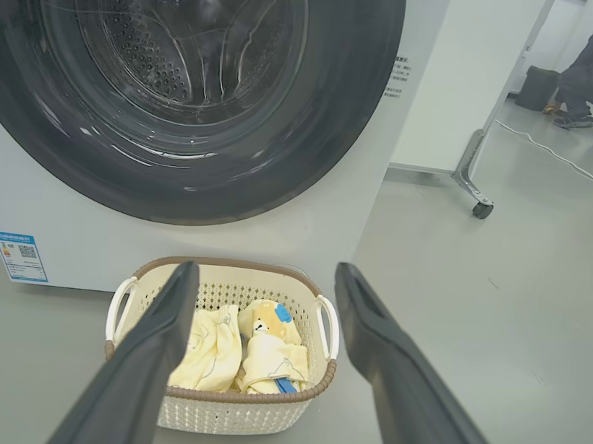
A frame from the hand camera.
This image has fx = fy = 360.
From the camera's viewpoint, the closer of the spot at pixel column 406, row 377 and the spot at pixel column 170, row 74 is the spot at pixel column 406, row 377.
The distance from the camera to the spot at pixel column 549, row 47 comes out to 2.812 meters.
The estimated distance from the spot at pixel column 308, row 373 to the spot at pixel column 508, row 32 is 1.128 meters.
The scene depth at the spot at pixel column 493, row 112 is 1.219 meters.
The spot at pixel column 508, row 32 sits 1.071 meters from the camera.
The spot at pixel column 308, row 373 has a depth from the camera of 0.523 meters.
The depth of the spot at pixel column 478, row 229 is 1.147 meters.
